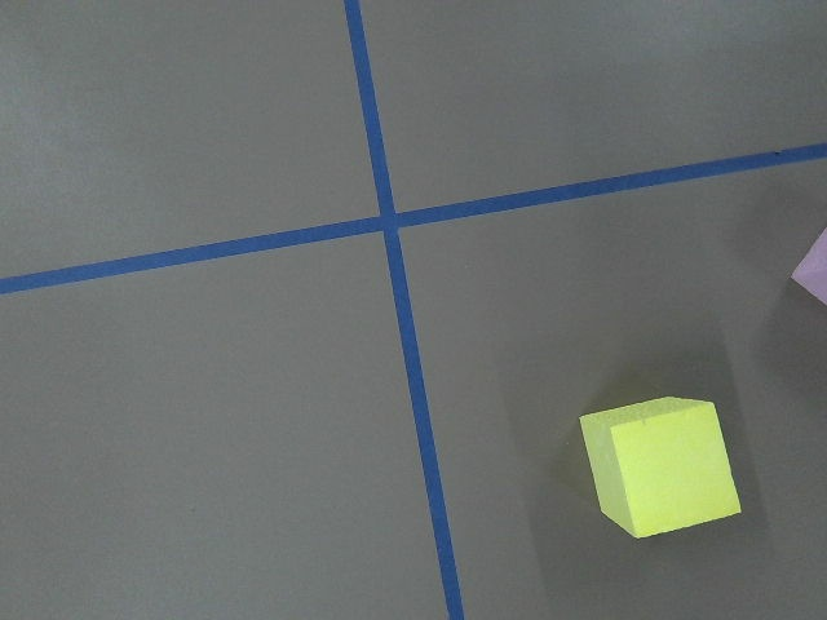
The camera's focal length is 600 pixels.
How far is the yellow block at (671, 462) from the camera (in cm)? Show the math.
True size ≈ 8.0 cm
Edge pixels: (594, 481), (725, 449)
Size in the image = √((725 − 594)² + (481 − 449)²) = 135 px
Depth = focal length × true size / size in the image = 600 × 8.0 / 135 = 35.6 cm
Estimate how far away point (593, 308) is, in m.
0.40
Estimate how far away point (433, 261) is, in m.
0.40
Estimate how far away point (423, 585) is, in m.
0.38
